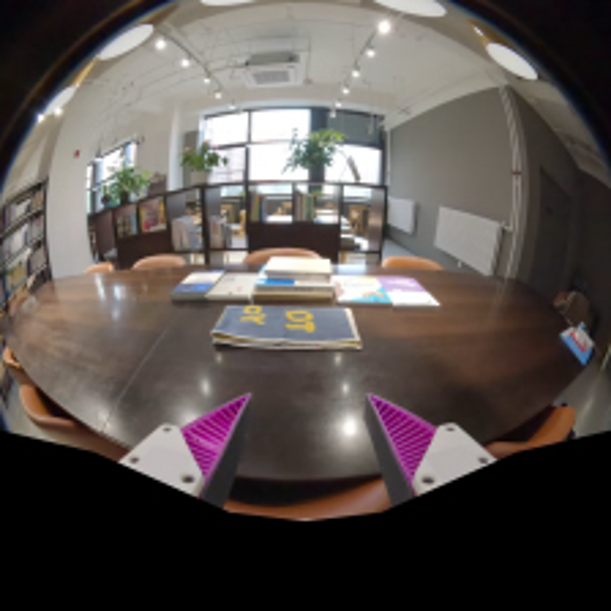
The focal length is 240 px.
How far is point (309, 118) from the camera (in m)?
4.723
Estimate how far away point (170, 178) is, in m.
4.684
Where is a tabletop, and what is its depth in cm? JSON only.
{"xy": [137, 355], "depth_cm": 48.1}
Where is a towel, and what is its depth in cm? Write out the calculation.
Position in the image: (285, 325)
Edges: (214, 327), (355, 327)
Size in the image = 355 - 214 = 141 px
Real size ~ 36.3 cm
Depth = focal length * real size / size in the image = 240 * 36.3 / 141 = 61.8 cm
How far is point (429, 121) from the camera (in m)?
2.887
